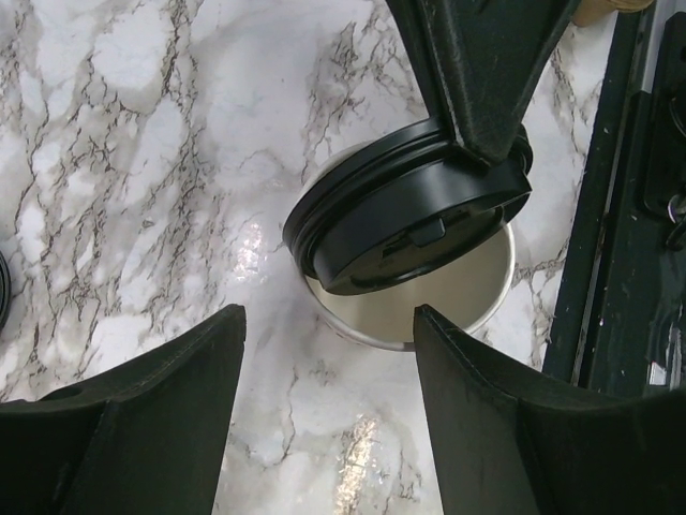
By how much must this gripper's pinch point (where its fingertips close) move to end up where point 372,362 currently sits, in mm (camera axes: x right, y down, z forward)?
(23, 44, 116)

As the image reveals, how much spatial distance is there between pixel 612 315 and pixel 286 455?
251mm

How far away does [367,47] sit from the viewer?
0.311 m

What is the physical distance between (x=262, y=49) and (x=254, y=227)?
0.131 metres

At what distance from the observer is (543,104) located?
1.088ft

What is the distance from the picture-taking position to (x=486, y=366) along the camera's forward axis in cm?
9.0

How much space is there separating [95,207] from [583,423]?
278mm

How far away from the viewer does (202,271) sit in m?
0.257

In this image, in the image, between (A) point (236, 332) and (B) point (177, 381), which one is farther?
(A) point (236, 332)

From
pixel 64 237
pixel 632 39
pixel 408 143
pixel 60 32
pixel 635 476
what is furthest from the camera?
pixel 632 39

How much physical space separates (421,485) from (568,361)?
0.136 m

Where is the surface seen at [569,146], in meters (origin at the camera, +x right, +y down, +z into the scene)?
(0.176, -0.091, 0.328)

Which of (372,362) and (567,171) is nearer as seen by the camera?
(372,362)

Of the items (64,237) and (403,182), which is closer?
(403,182)

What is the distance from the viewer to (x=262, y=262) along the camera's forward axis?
26.5 centimetres

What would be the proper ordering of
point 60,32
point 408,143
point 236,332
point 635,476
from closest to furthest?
point 635,476, point 408,143, point 236,332, point 60,32

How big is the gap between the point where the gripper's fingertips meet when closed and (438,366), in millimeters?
49

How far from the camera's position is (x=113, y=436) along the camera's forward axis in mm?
66

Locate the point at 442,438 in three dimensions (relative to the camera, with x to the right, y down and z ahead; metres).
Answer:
(0.025, 0.046, 0.109)

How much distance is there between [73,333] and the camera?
0.777 ft

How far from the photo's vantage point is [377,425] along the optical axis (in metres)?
0.258

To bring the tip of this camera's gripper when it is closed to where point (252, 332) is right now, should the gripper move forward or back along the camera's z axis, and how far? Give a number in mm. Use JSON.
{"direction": "forward", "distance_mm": 106}

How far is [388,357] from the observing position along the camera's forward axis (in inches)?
10.55

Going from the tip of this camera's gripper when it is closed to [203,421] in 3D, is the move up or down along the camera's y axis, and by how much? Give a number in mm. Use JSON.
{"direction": "down", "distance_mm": 21}

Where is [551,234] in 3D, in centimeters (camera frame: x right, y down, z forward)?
(15.2, -2.1, 30.9)

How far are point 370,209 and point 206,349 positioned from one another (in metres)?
0.057

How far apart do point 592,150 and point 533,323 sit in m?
0.154
